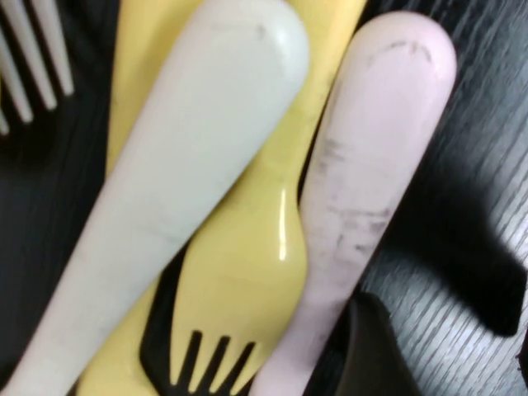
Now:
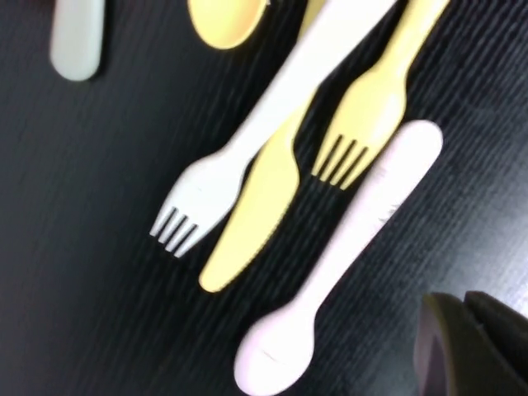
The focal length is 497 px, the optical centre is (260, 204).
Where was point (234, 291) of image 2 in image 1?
out of view
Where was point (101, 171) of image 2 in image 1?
out of view
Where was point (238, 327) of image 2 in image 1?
out of view
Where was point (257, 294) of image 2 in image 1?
out of view
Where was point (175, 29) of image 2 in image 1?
out of view
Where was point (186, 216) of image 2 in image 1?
out of view
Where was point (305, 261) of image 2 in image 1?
out of view
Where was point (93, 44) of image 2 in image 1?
out of view
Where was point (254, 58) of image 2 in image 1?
[27, 213]
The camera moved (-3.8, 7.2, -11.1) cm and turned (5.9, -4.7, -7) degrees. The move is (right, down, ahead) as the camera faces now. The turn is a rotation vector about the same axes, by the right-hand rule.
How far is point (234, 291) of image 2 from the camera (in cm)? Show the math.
In image 1: out of view, so can't triangulate
Estimated depth ≈ 24.8 cm
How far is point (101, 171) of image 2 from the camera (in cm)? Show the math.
In image 1: out of view, so can't triangulate
Estimated depth ≈ 23.8 cm
